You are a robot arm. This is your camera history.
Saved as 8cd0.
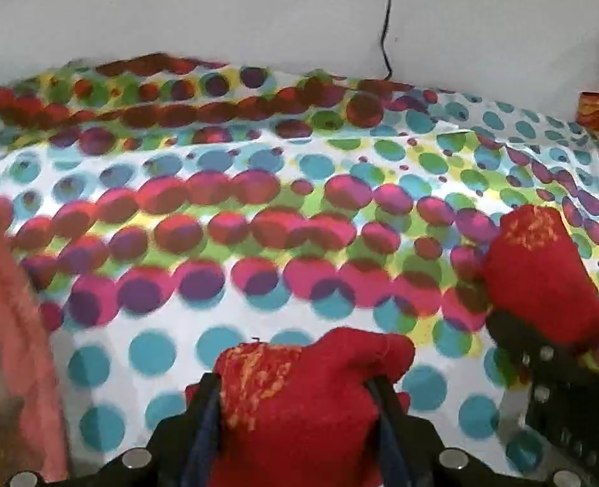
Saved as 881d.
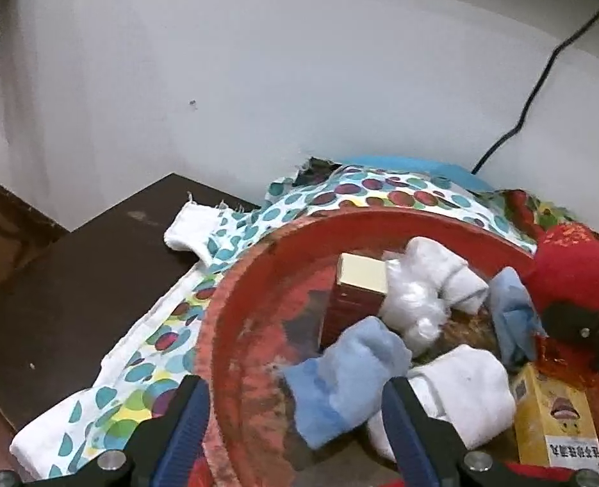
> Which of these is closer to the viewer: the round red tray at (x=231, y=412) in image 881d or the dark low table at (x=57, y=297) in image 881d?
The round red tray.
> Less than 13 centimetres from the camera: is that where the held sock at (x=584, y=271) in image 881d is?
No.
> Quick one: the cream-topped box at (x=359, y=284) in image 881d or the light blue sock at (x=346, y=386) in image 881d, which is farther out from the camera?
The cream-topped box.
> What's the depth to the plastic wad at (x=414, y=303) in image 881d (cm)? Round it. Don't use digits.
Twenty-five centimetres.
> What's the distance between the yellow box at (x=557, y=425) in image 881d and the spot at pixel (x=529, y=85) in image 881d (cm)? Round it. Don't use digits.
Thirty-seven centimetres.
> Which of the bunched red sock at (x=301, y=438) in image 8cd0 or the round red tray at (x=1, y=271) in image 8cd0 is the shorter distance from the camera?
The bunched red sock.
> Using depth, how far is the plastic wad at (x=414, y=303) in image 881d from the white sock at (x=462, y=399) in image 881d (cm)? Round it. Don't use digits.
Eight centimetres.
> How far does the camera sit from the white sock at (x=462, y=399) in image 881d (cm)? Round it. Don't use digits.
Eighteen centimetres.
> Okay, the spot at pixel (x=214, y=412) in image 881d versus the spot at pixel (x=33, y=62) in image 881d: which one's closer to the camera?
The spot at pixel (x=214, y=412) in image 881d.
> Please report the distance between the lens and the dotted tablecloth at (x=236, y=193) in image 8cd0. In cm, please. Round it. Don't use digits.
Twenty-four centimetres.
